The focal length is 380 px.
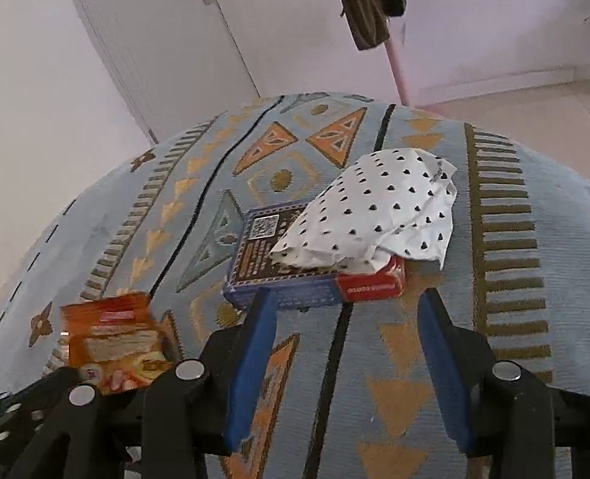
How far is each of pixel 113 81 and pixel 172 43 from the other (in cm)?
47.6

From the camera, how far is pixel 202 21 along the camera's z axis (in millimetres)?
1562

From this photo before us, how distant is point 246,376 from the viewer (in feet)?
0.288

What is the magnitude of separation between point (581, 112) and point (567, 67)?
306 millimetres

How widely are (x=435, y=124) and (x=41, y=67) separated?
1.951 metres

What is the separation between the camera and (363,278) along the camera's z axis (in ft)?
0.523

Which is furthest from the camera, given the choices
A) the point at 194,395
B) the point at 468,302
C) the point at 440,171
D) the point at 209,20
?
the point at 209,20

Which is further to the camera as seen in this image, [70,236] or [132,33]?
[132,33]

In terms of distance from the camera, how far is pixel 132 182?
0.351 meters

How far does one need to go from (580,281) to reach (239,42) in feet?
5.950

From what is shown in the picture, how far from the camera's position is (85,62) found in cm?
166.2

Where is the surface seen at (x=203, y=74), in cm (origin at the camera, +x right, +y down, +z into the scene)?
(-49.8, -83.7, 177.6)

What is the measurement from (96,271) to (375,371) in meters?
0.238

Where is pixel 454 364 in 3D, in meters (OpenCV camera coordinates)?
(0.036, 0.030, 0.079)

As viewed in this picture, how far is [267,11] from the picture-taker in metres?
1.472

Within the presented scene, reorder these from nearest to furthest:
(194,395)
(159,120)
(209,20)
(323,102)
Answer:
(194,395), (323,102), (209,20), (159,120)

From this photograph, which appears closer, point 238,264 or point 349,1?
point 238,264

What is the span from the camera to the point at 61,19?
57.49 inches

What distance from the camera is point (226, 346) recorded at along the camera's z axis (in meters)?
0.094

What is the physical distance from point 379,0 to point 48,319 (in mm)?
1338

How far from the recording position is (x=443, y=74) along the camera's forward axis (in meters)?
1.501

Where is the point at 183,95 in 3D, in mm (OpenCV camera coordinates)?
(-630, -767, 1894)

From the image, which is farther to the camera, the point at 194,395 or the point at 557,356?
the point at 557,356
